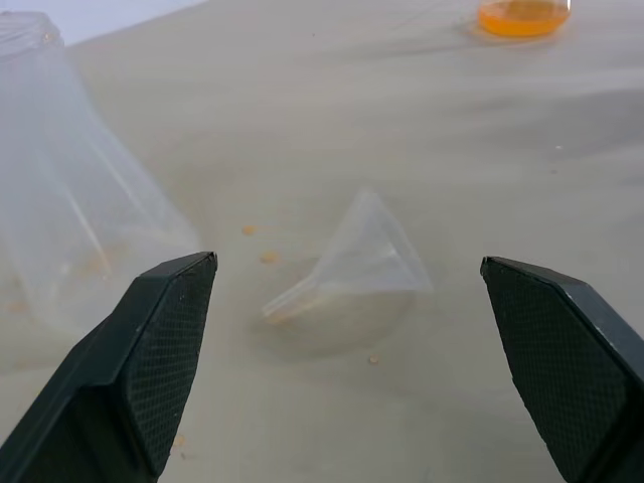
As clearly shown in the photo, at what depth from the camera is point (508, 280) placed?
0.295ft

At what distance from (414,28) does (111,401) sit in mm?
530

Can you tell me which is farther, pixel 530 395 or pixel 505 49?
pixel 505 49

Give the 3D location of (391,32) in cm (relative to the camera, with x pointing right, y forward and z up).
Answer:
(8.6, 47.6, 25.5)

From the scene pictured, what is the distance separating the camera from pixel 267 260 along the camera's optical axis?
211mm

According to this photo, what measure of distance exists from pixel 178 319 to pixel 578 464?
2.94 inches

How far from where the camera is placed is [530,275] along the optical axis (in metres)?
0.081

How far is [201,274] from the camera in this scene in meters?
0.092

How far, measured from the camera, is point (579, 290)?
7.1cm

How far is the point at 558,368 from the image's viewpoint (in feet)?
0.232

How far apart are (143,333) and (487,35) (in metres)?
0.506

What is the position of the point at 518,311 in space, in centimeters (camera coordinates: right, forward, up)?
(4.3, 8.5, -1.5)

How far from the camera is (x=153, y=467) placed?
65 millimetres

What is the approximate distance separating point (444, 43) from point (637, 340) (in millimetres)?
455

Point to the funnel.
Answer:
(351,266)

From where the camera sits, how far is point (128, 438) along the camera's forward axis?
0.198 ft

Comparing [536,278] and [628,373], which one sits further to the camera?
[536,278]

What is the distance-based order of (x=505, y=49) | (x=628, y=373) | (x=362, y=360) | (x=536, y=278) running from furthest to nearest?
(x=505, y=49)
(x=362, y=360)
(x=536, y=278)
(x=628, y=373)
